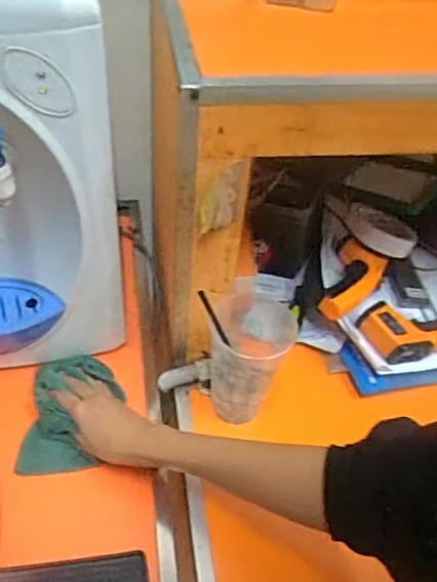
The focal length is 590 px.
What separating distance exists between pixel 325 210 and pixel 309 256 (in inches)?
2.45

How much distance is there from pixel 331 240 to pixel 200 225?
27.9cm

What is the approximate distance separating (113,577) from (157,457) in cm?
12.1

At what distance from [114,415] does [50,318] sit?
5.07 inches

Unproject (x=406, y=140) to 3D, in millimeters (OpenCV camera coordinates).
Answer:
(163, -130, 550)

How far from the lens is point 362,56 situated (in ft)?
2.235

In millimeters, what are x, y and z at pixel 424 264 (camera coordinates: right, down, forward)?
(263, -30, 799)

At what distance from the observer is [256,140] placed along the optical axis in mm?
519

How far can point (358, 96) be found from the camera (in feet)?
1.661

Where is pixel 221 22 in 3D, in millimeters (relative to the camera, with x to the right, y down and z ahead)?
(-1, -269, 624)

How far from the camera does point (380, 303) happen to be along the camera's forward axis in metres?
0.727

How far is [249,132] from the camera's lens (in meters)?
0.512

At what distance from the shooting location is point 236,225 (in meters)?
0.577

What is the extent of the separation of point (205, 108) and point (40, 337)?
0.333 metres

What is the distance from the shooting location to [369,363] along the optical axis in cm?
72.4

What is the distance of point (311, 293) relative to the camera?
79.8cm

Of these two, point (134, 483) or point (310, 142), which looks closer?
point (310, 142)

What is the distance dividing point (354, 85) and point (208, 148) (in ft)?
0.406

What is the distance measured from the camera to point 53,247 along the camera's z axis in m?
0.647
